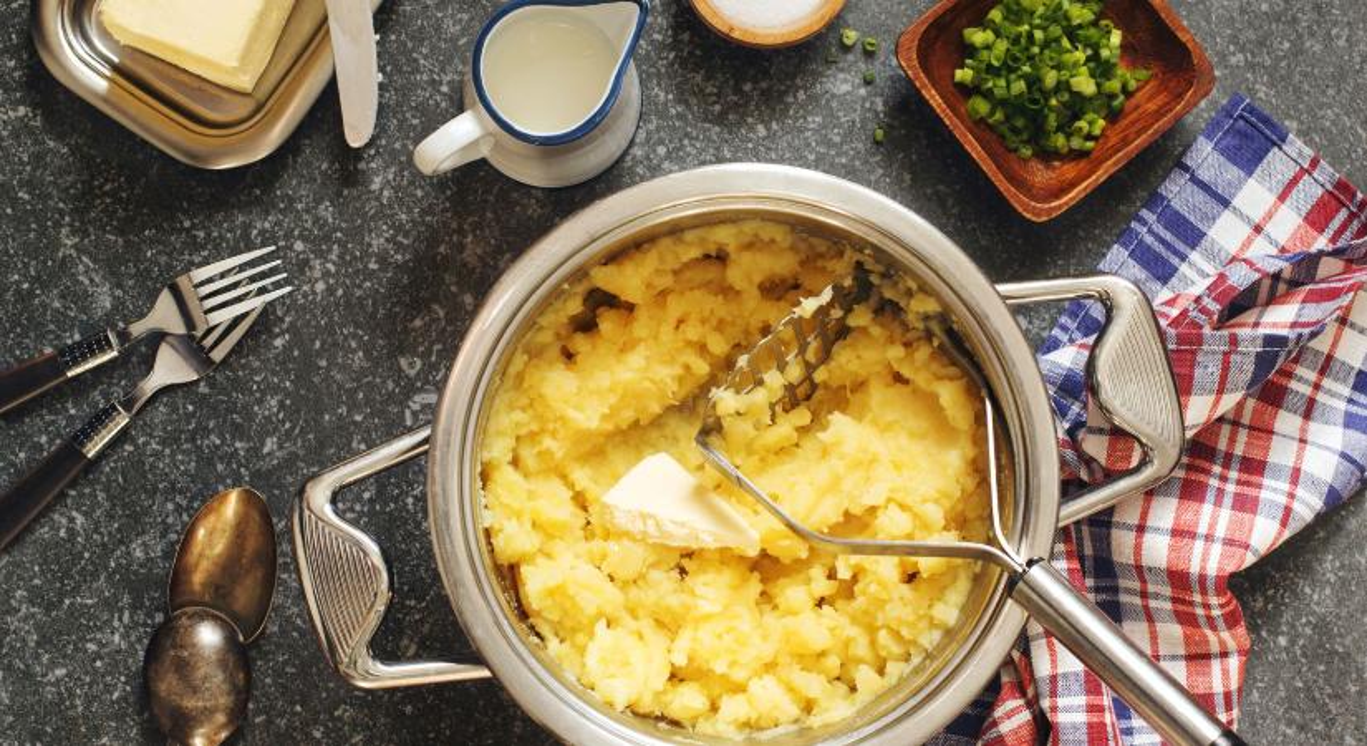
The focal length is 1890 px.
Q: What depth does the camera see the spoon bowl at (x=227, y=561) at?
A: Estimated at 31.4 inches.
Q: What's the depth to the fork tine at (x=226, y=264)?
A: Roughly 31.4 inches from the viewpoint.
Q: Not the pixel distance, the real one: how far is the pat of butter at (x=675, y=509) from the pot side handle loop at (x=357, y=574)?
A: Estimated: 4.8 inches.
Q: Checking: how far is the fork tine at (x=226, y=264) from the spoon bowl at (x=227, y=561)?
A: Roughly 4.9 inches.
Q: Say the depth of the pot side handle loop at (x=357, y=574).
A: The pot side handle loop at (x=357, y=574) sits about 27.6 inches away.
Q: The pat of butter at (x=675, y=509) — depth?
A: Its depth is about 28.7 inches.
